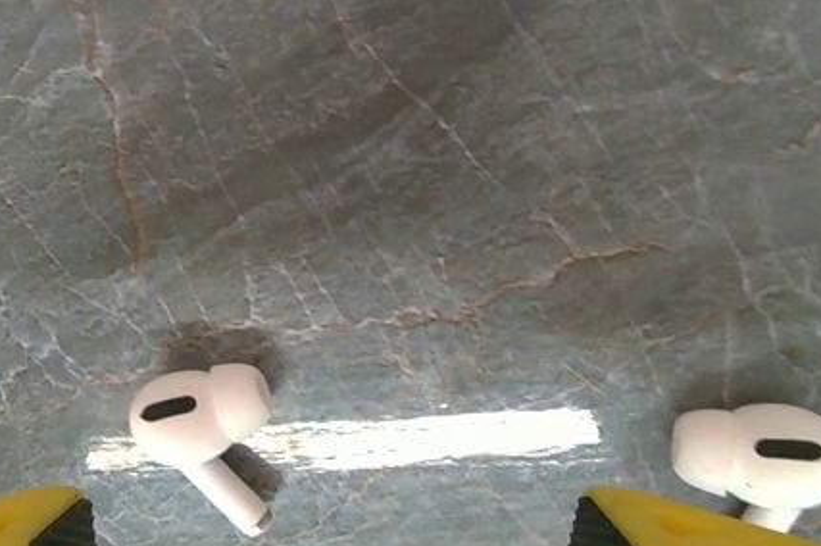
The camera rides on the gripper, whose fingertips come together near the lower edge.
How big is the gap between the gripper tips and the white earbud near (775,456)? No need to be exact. About 7 cm
